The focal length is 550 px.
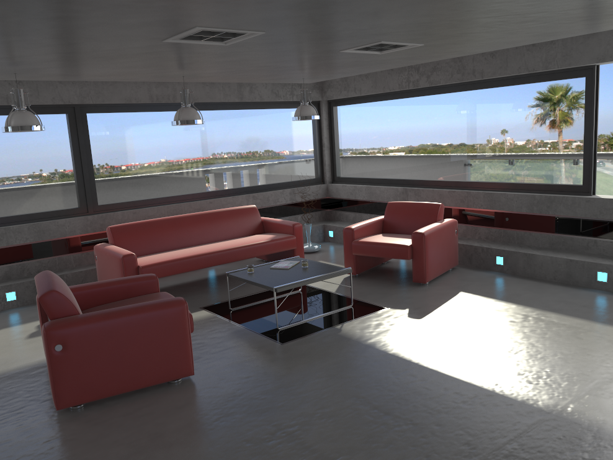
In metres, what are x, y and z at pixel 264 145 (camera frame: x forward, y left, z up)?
(9.35, 0.71, 1.43)

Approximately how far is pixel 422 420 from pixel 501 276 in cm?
371

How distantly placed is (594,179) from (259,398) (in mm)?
4860

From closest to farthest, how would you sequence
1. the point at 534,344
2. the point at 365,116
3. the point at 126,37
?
1. the point at 126,37
2. the point at 534,344
3. the point at 365,116

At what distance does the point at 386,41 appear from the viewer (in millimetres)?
4856

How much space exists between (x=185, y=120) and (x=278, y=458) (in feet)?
14.2

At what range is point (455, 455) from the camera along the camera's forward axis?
3174mm

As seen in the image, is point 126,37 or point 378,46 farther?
point 378,46

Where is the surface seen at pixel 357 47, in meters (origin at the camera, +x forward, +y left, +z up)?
(5.06, -0.46, 1.68)

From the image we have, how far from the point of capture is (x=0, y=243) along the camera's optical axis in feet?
22.6

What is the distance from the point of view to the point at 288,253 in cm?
785

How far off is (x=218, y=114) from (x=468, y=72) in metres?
3.84

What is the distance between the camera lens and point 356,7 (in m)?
3.44

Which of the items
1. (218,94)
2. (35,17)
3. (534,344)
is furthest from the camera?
(218,94)

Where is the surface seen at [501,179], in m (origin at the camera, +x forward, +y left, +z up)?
(7.47, -2.65, 0.69)

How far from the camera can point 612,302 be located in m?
5.64

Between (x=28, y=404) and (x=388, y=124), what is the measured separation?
6.61 meters

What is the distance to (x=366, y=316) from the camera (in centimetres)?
565

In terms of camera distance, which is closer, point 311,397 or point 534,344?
point 311,397

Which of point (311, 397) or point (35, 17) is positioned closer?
point (35, 17)

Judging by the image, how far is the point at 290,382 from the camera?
425 centimetres

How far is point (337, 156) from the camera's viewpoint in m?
10.0

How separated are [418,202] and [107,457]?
520 cm
